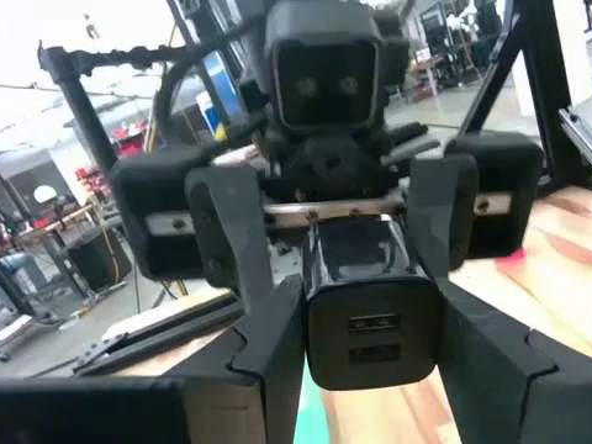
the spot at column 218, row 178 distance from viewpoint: 0.160 m
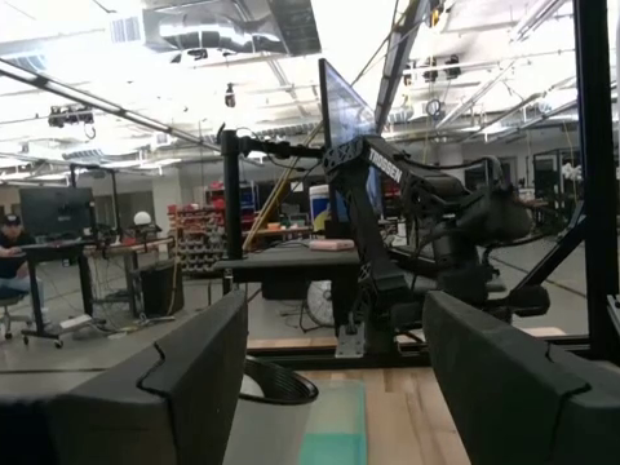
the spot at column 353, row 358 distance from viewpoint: 0.789 m
